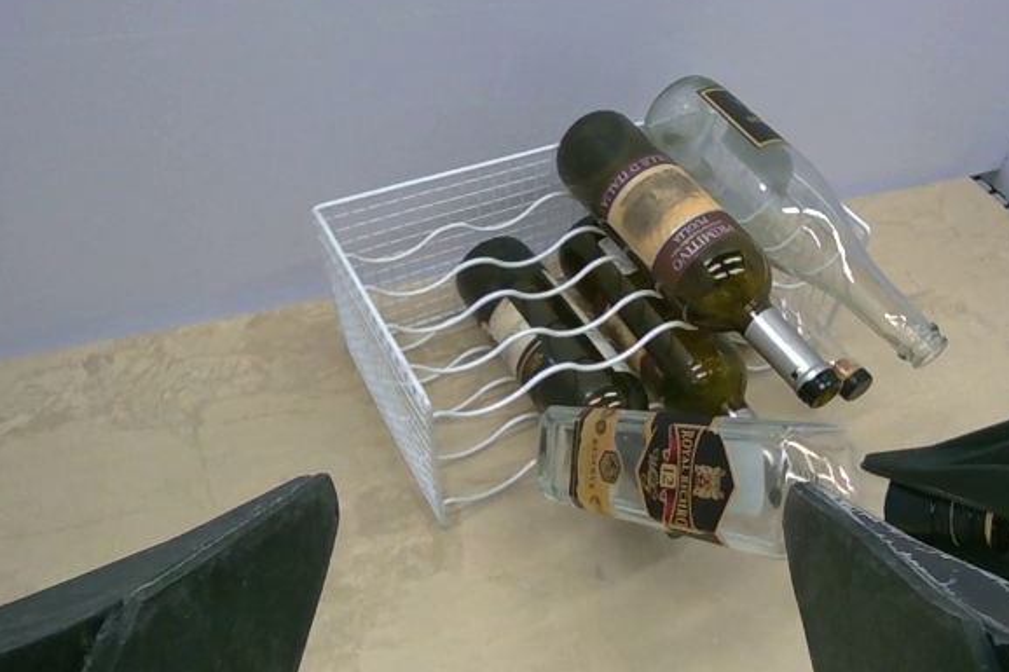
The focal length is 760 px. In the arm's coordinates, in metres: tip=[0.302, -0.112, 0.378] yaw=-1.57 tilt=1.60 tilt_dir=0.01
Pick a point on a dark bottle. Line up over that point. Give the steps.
Dark bottle: at (583, 388)
Spot straight below the gripper: below the picture
Gap right in the picture: about 0.023 m
Gap up in the picture: about 0.284 m
Picture right, in the arm's axes = (cos(yaw), sin(yaw)) = (cos(-1.57), sin(-1.57)) = (0.001, -1.000)
Picture up, in the arm's axes = (-sin(yaw), cos(yaw)) = (1.000, 0.001)
Move = gap right * picture right + gap up * picture up = 0.023 * (0.001, -1.000) + 0.284 * (1.000, 0.001) = (0.284, -0.023) m
Target = tip + move = (0.302, -0.112) + (0.284, -0.023) = (0.586, -0.135) m
Length of the move = sqrt(0.284^2 + (-0.023)^2) = 0.285 m
Lined up before moving (within 0.02 m)? 0.285 >= 0.02, so no
